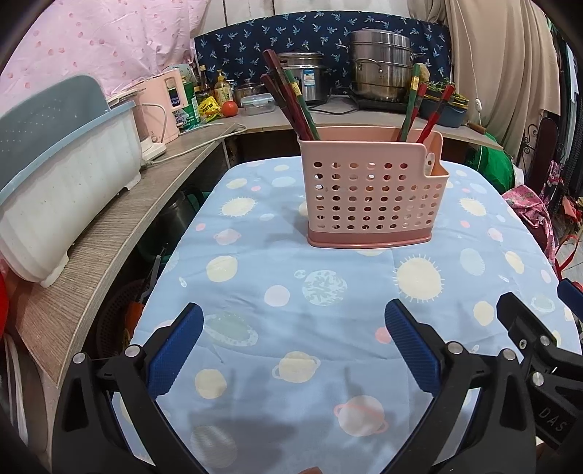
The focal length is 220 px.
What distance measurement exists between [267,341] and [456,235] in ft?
1.02

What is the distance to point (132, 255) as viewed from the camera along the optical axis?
1.892 feet

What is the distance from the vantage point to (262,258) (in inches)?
11.79

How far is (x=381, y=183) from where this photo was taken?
0.23 meters

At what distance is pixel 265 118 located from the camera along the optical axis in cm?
75.6

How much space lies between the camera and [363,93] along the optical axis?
30.29 inches

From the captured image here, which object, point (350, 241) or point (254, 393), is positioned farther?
point (350, 241)

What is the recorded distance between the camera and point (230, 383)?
0.592 ft

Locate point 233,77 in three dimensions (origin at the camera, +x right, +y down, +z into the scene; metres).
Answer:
(-0.341, -0.925, 1.030)

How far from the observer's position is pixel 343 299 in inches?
9.48

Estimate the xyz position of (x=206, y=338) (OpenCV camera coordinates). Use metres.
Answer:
(-0.096, 0.113, 0.219)

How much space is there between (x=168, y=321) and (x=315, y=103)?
982mm

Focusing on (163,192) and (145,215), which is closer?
(145,215)

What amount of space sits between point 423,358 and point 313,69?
1.03 m

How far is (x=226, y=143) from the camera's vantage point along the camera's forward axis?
761mm

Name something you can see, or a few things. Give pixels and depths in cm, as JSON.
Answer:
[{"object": "perforated pink plastic caddy", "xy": [372, 190], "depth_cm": 23.9}, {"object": "smooth planet-print cloth", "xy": [328, 365], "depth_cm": 18.9}]

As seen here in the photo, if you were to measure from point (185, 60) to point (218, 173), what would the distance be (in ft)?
2.79

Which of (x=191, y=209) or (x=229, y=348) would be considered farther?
(x=191, y=209)
